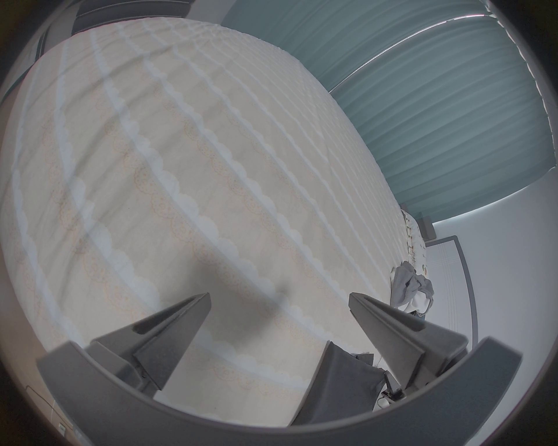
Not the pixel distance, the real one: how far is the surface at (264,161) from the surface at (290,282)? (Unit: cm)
16.7 cm
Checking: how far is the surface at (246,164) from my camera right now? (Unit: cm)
18.4 cm
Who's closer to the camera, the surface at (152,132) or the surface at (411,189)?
the surface at (152,132)
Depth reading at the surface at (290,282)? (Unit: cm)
17.6 cm
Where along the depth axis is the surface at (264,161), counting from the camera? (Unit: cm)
20.6 cm
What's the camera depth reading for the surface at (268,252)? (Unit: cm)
17.0 cm
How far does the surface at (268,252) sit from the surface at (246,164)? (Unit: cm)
11.3 cm
